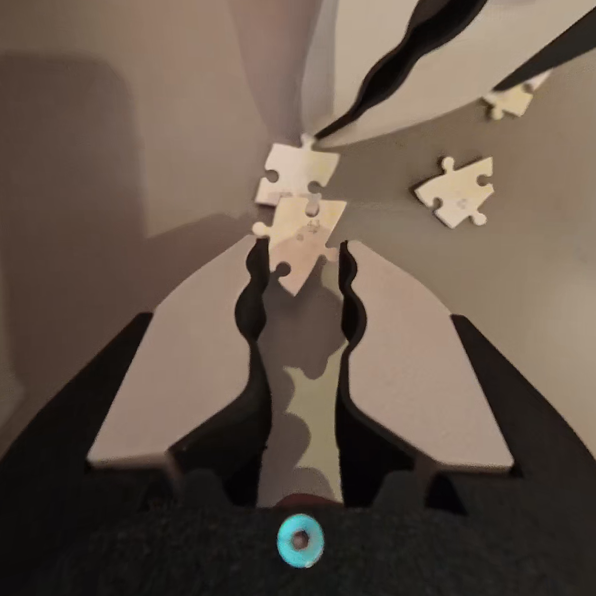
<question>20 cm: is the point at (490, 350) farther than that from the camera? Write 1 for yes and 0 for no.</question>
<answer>0</answer>
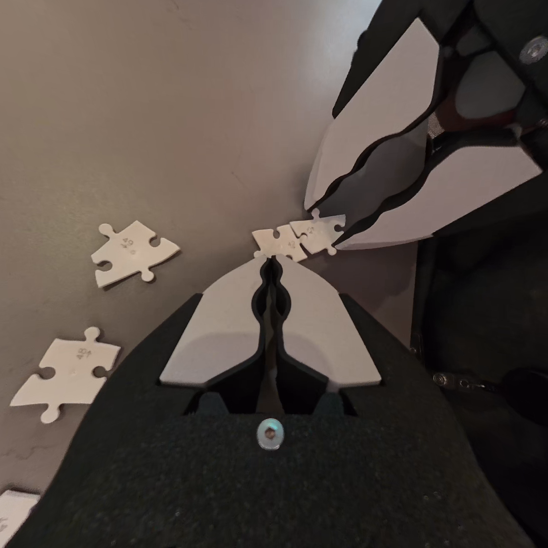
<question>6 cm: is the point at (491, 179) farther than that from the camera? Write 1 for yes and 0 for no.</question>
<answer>1</answer>
